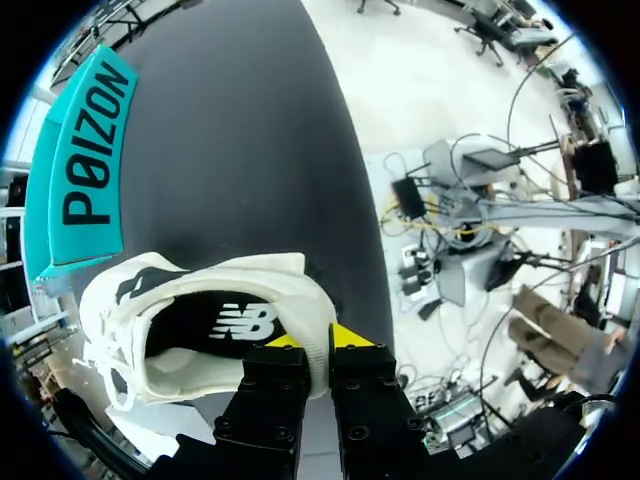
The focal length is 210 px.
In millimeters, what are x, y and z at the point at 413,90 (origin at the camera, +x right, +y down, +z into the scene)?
(606, -1012, 1005)

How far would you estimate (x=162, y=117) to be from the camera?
8.91 inches

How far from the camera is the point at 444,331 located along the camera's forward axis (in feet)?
3.685

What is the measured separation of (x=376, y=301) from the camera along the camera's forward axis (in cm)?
27.6

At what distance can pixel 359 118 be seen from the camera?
98.6cm

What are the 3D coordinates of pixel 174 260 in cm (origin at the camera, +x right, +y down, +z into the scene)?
(-20.8, 2.1, 24.9)

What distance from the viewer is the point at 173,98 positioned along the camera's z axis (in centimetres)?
22.5

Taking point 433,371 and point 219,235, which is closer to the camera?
point 219,235

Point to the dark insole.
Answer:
(215, 321)

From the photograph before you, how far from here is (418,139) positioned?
1.010m

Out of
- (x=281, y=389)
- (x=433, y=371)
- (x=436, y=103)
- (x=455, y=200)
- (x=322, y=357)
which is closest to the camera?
(x=281, y=389)

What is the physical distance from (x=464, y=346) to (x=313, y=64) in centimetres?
174.5

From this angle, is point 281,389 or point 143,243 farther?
point 143,243

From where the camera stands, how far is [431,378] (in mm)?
1156

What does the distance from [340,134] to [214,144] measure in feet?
0.568

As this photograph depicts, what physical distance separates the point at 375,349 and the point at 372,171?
945mm

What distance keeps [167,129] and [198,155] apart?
0.303 feet

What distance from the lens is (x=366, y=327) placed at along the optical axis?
27.8 centimetres
